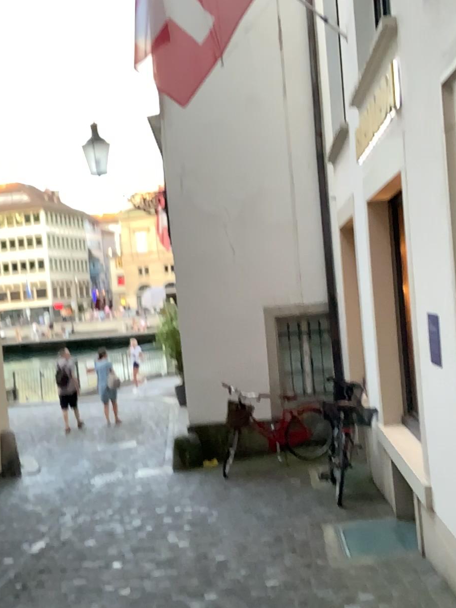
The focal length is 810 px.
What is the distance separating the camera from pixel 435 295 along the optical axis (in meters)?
4.03

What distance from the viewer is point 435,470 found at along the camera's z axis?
423 centimetres

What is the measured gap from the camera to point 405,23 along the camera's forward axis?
4390 millimetres

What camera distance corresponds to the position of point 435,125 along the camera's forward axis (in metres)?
3.75

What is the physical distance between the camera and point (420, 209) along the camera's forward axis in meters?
4.21

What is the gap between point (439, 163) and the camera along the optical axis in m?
3.72
